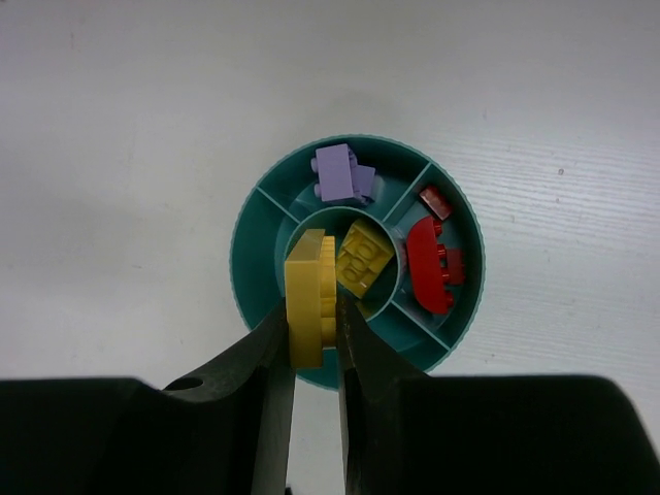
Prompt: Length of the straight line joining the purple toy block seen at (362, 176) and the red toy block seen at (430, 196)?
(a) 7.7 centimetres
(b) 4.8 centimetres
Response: (b)

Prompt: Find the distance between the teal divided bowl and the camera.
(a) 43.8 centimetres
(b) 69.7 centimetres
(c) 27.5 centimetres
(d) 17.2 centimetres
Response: (c)

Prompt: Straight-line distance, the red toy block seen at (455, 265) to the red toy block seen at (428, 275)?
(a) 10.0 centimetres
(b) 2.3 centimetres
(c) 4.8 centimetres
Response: (b)

